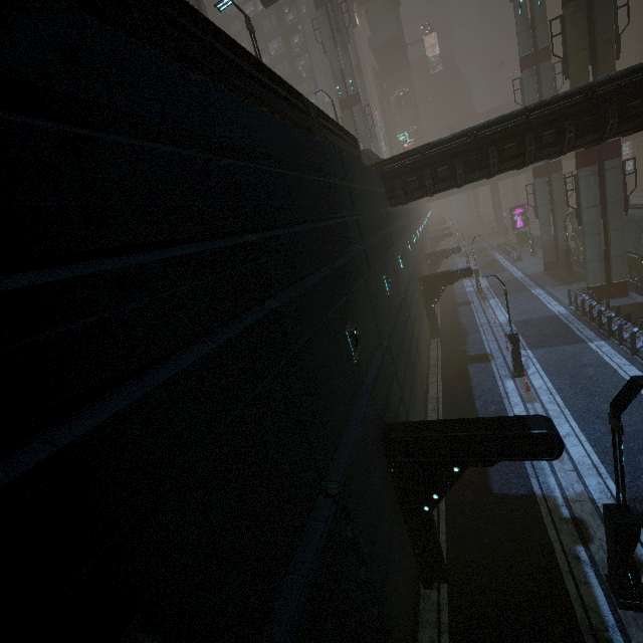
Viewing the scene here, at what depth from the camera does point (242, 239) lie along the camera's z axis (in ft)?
12.9

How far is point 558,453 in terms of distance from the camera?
639cm

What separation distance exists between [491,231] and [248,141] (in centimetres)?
8136

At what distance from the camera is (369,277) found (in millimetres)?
10484

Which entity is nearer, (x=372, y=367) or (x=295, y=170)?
(x=295, y=170)

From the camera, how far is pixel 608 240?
853 inches

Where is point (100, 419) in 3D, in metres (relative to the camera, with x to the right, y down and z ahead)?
(-1.43, 0.63, 2.08)

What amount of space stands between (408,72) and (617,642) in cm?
9174

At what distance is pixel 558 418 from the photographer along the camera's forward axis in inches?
525

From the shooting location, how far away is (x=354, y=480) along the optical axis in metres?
5.75

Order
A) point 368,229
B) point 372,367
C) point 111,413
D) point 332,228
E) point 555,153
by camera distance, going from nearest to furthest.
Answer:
point 111,413 < point 332,228 < point 372,367 < point 368,229 < point 555,153

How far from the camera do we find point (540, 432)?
637 cm

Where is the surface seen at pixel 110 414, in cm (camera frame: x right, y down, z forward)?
(-141, 62, 214)

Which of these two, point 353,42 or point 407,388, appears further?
point 353,42

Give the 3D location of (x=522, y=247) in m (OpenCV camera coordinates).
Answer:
(29.41, -10.78, 46.94)

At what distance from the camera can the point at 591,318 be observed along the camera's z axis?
1998cm

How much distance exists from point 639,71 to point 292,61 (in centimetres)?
5221

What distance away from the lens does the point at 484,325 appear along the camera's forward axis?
24547 millimetres

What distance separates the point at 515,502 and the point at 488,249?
51136mm

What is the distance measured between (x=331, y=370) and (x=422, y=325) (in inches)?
624

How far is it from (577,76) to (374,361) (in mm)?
23200

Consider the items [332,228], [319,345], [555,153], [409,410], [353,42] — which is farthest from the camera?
[353,42]
